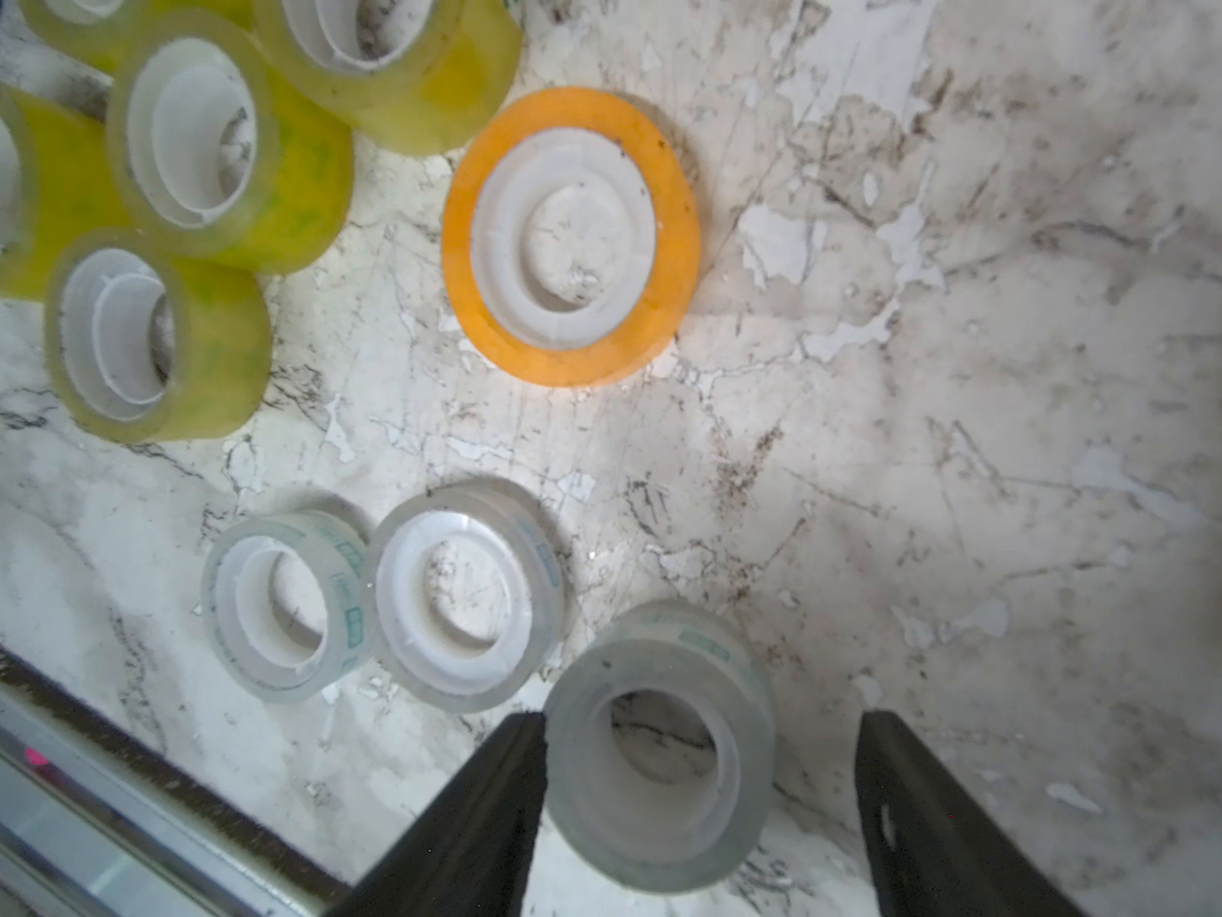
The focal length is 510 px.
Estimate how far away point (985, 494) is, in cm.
9.7
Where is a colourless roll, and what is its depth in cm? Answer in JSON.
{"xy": [278, 657], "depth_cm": 12.8}
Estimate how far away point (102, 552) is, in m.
0.15
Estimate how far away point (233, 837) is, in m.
0.14
